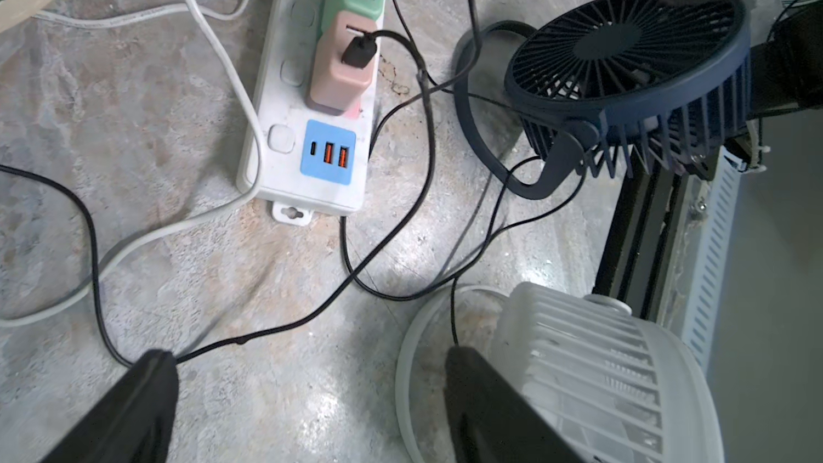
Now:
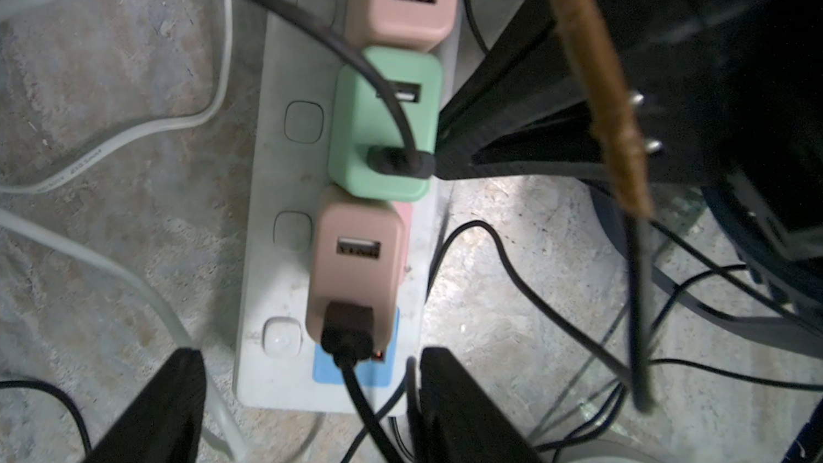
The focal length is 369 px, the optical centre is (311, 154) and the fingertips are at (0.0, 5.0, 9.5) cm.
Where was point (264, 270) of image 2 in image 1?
[273, 92]
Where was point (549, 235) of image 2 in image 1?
[437, 137]
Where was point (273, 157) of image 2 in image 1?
[284, 26]
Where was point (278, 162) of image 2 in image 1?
[286, 29]
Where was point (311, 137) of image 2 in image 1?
[306, 23]
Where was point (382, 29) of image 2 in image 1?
out of view
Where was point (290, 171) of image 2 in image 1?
[293, 36]
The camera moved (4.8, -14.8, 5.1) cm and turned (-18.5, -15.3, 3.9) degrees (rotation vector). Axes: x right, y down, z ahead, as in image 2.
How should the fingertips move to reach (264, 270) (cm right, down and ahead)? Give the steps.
In image 1: (273, 92)
Lens distortion: small
Without the rotation = (273, 92) rotated by (18.5, 15.3, -3.9) degrees = (365, -44)
Shift in y = -44 - 270 = -314 px
Pixels from centre = -44 - 154 = -198 px
Depth = (focal length * move down - pixels from centre * move ahead) / shift = (369 * (-14.8) - (-198) * 5.1) / (-314) = (-5461.2 - (-1009.8)) / (-314) = -4451.4 / (-314) = 14.2 cm
Right of the camera ≈ -1.8 cm
Down from the camera ≈ 4.2 cm
Offset = (right, down, depth) - fingertips = (-1.8, 4.2, 14.2) - (0.0, 5.0, 9.5) = (-1.8, -0.8, 4.7) cm
Would closing now pinch that exact spot? no
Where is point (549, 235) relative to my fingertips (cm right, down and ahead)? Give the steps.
In image 1: (437, 137)
Lens distortion: small
Without the rotation = (437, 137) rotated by (18.5, 15.3, -3.9) degrees = (572, -17)
Shift in y = -17 - 235 = -252 px
Pixels from centre = -17 - 154 = -171 px
Depth = (focal length * move down - pixels from centre * move ahead) / shift = (369 * (-14.8) - (-171) * 5.1) / (-252) = (-5461.2 - (-872.1)) / (-252) = -4589.1 / (-252) = 18.2 cm
Right of the camera ≈ 11.8 cm
Down from the camera ≈ 3.7 cm
Offset = (right, down, depth) - fingertips = (11.8, 3.7, 18.2) - (0.0, 5.0, 9.5) = (11.8, -1.3, 8.7) cm
Would closing now pinch that exact spot? no
